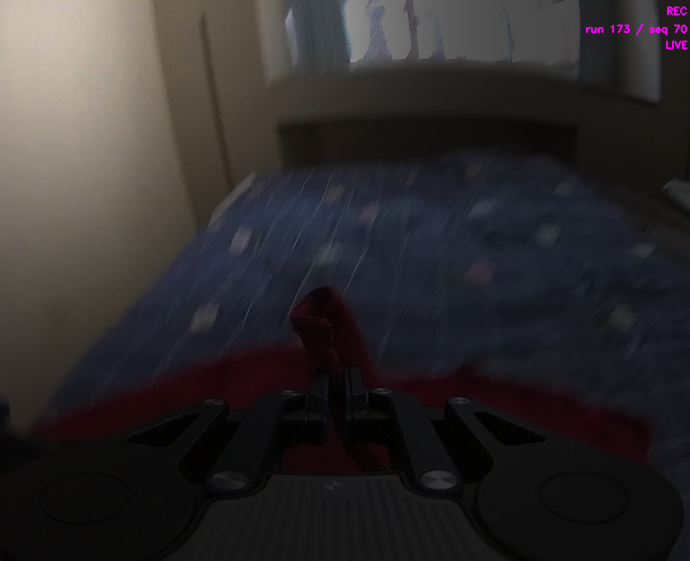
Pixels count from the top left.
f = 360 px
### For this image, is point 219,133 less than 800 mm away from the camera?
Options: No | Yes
No

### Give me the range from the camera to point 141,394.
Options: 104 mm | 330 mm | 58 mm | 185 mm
330 mm

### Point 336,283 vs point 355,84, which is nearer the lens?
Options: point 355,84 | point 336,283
point 336,283

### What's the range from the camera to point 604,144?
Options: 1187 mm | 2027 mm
1187 mm

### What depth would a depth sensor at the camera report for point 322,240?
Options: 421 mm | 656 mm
656 mm

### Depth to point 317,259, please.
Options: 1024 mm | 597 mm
597 mm

